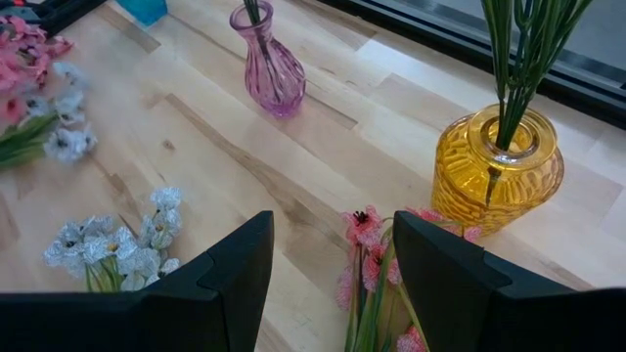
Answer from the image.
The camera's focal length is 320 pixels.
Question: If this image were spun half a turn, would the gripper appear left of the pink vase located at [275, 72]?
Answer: yes

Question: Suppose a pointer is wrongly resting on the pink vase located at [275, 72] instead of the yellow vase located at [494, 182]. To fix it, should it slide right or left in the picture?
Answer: right

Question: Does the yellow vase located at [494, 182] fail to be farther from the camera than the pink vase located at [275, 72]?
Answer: yes

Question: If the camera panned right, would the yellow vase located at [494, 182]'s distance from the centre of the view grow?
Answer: no

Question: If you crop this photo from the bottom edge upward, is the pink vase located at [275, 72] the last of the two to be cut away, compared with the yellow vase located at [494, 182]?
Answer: yes

